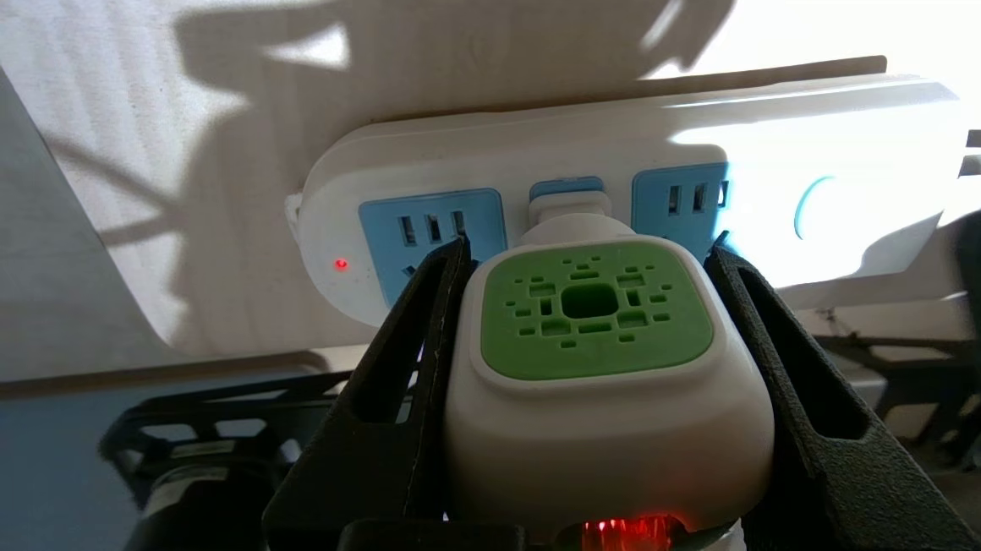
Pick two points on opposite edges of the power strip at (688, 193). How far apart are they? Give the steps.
True size ~ 18.6 cm
Opposite edges: (296, 232), (958, 167)
Size in the image = sqrt((958 - 296)**2 + (232 - 167)**2) = 665 px
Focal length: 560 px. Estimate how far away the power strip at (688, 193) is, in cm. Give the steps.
Depth = focal length * true size / size in the image = 560 * 18.6 / 665 = 15.7 cm
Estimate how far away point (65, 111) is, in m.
0.147
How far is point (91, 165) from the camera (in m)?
0.156
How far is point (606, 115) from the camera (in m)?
0.149
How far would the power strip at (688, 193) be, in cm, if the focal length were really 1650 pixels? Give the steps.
Depth = focal length * true size / size in the image = 1650 * 18.6 / 665 = 46.2 cm
